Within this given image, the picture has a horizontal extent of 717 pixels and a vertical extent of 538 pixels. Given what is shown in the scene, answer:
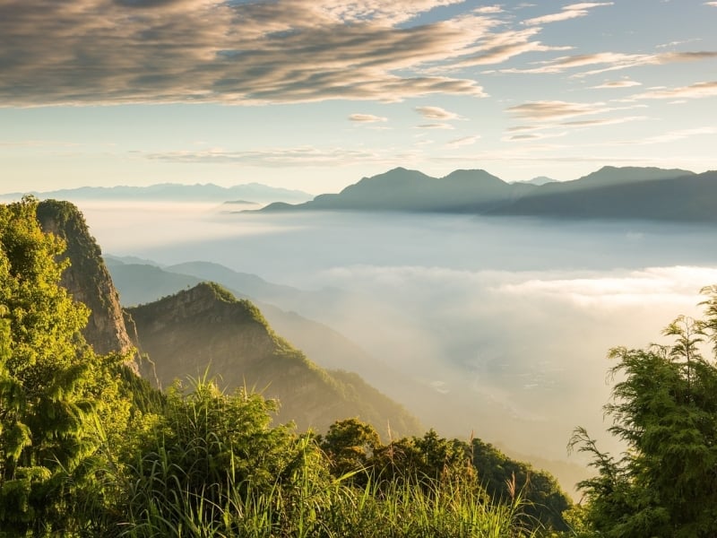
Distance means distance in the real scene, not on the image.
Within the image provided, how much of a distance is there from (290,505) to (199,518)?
50.0 inches

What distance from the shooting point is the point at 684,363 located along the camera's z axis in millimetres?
14078

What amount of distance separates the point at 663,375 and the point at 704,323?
1804mm

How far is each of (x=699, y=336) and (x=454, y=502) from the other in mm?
10838

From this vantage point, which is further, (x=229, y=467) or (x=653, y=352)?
(x=653, y=352)

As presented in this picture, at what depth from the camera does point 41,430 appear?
11094mm

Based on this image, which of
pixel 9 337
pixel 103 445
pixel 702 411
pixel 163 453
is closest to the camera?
pixel 163 453

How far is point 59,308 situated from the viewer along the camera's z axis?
14.5 metres

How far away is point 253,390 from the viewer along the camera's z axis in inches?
282

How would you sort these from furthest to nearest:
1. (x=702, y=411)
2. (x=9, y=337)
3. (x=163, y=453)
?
(x=702, y=411) > (x=9, y=337) > (x=163, y=453)

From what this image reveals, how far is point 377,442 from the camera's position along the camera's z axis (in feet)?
117

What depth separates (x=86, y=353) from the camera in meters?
16.3

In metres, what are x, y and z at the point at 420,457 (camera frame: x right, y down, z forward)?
(3.36, 10.18, 29.09)

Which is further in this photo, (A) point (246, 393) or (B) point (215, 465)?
(A) point (246, 393)

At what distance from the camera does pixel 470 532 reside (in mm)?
6098

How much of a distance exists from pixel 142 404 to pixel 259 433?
48186 millimetres

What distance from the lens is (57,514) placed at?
8.45 meters

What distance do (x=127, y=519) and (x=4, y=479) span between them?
678cm

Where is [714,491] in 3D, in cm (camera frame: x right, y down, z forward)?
(865, 541, 1309)

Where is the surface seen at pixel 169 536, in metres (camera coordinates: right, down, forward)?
(-1.83, 2.59, 5.22)

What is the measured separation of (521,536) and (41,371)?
11393 millimetres

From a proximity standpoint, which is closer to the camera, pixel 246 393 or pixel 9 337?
pixel 246 393

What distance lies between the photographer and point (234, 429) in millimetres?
6445
